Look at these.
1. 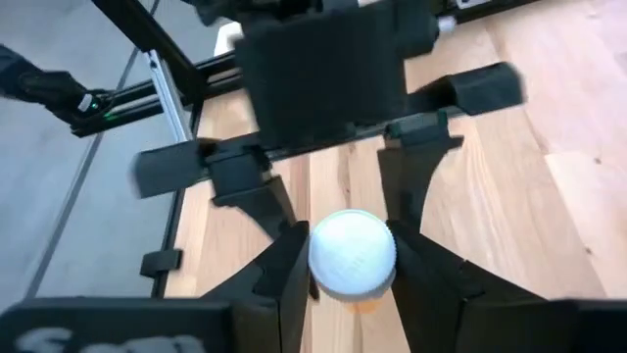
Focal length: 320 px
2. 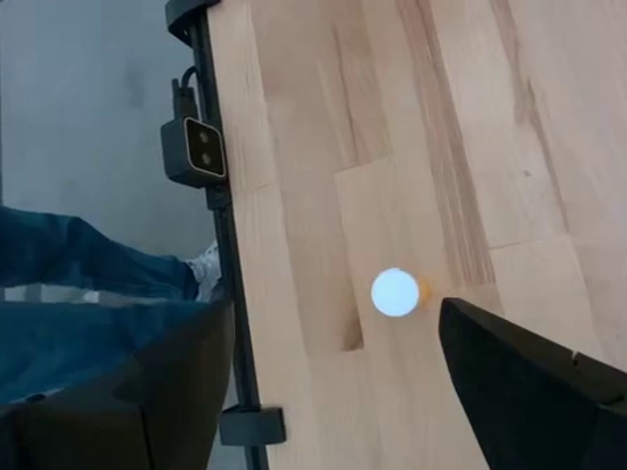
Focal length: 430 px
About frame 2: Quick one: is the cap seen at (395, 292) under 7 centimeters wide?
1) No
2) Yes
2)
